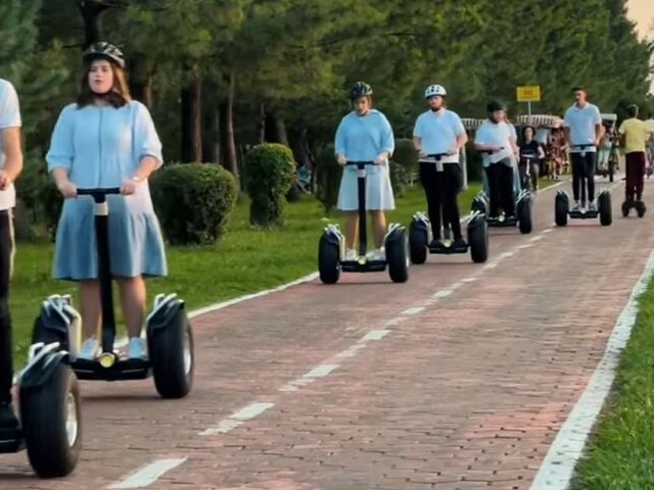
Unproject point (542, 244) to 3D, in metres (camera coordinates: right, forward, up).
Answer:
(2.82, 24.57, 0.01)

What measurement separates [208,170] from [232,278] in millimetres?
5812

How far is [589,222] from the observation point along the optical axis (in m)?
29.6

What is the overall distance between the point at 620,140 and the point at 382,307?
51.6 ft

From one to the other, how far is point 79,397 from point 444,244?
42.4 feet

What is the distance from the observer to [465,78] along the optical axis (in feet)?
196

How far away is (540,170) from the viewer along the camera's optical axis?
189ft

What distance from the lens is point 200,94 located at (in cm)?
4096

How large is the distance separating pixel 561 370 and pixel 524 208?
51.4 ft

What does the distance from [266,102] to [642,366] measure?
113 ft

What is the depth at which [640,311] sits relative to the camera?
1494cm

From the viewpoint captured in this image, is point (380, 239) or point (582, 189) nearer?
point (380, 239)

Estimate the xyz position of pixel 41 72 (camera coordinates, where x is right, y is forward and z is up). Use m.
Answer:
(-4.20, 27.60, 2.53)

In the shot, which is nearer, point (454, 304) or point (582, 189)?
point (454, 304)

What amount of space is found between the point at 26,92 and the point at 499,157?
6.86 m

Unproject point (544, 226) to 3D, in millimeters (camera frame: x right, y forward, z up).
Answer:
(3404, 29348, 296)

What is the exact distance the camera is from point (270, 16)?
3263cm

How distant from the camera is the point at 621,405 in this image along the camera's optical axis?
1007cm

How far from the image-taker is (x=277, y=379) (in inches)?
458

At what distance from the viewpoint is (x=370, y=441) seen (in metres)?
9.26

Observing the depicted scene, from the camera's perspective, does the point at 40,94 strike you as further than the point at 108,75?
Yes

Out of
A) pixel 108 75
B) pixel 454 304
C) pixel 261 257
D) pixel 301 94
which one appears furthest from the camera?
pixel 301 94

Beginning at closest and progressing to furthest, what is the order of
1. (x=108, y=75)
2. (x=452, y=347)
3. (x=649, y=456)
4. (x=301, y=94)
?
(x=649, y=456) < (x=108, y=75) < (x=452, y=347) < (x=301, y=94)
